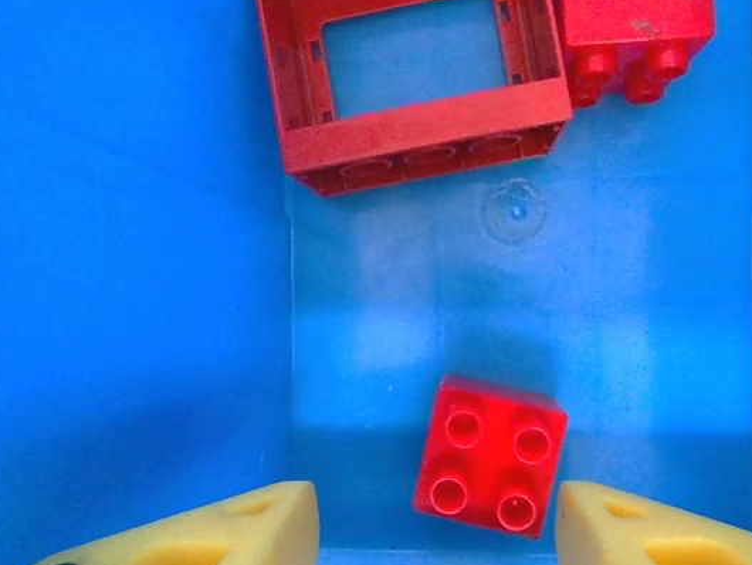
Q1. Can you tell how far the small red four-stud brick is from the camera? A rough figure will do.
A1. 5 inches.

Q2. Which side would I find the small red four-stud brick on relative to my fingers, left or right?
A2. Right.

